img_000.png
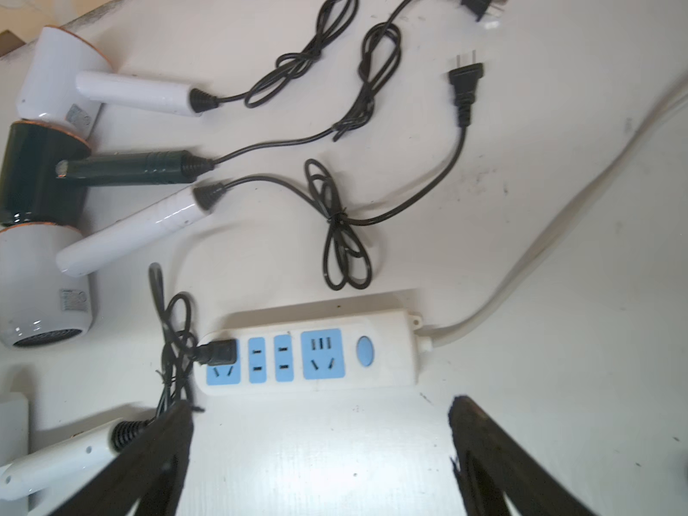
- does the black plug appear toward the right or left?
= left
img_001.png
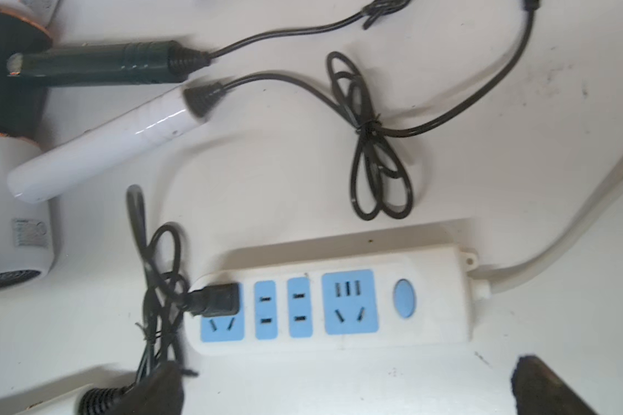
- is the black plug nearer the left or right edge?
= left
